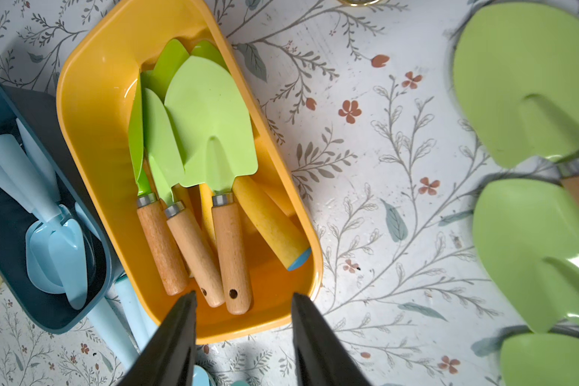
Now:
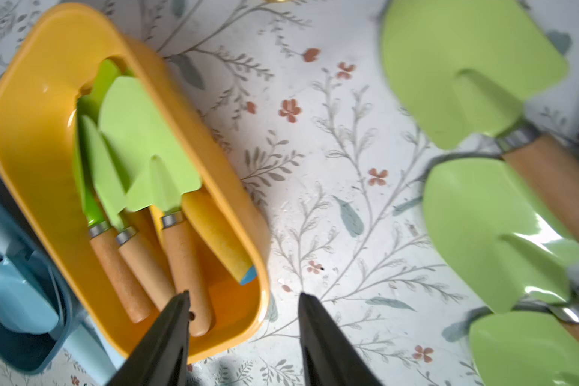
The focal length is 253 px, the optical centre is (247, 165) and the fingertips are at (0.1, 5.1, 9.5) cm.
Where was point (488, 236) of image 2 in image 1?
[533, 257]
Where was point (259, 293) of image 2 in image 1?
[313, 277]
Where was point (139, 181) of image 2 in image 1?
[194, 159]
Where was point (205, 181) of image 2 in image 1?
[260, 167]
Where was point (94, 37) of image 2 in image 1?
[171, 16]
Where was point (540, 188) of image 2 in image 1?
out of view
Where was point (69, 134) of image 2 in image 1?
[125, 106]
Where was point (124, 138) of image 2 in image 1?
[186, 116]
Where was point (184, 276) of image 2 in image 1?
[230, 255]
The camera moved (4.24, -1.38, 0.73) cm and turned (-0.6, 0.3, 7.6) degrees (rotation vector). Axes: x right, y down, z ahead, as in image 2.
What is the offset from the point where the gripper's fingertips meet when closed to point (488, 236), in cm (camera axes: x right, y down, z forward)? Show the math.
Same point in image 1: (533, 257)
Lens distortion: small
Without the rotation = (533, 257) rotated by (0.6, -0.3, -7.6) degrees = (539, 215)
Disparity in x = 539 - 488 = 51 px
Pixels from centre = 539 - 247 = 292 px
Depth = (focal length · move right - pixels from centre · move ahead) / disparity = (253 · 4.24 - 292 · 0.73) / 51 = (1072.72 - 213.16) / 51 = 859.56 / 51 = 16.9 cm
Right of the camera ≈ 16.2 cm
Down from the camera ≈ 4.4 cm
Offset = (right, down, depth) - fingertips = (16.2, 4.4, 16.9) - (0.1, 5.1, 9.5) = (16.1, -0.7, 7.4) cm
Between the fingers? no
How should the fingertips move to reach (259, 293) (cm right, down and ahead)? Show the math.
Same point in image 1: (313, 277)
Lens distortion: small
Without the rotation = (313, 277) rotated by (0.6, -0.3, -7.6) degrees = (325, 264)
Disparity in x = 325 - 259 = 66 px
Pixels from centre = 325 - 247 = 78 px
Depth = (focal length · move right - pixels from centre · move ahead) / disparity = (253 · 4.24 - 78 · 0.73) / 66 = (1072.72 - 56.94) / 66 = 1015.78 / 66 = 15.4 cm
Right of the camera ≈ 0.8 cm
Down from the camera ≈ 7.2 cm
Offset = (right, down, depth) - fingertips = (0.8, 7.2, 15.4) - (0.1, 5.1, 9.5) = (0.7, 2.1, 5.9) cm
Between the fingers? no
